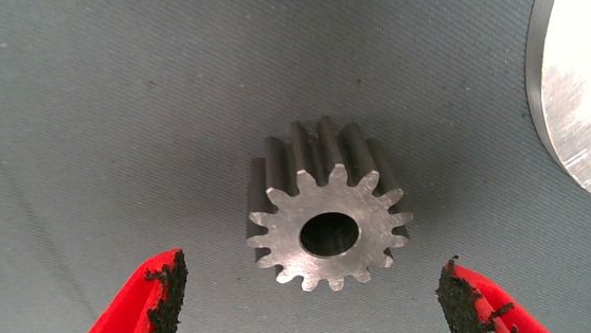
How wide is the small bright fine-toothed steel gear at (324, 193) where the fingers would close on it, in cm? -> About 3.6 cm.
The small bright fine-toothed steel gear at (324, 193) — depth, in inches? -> About 3.9 in.
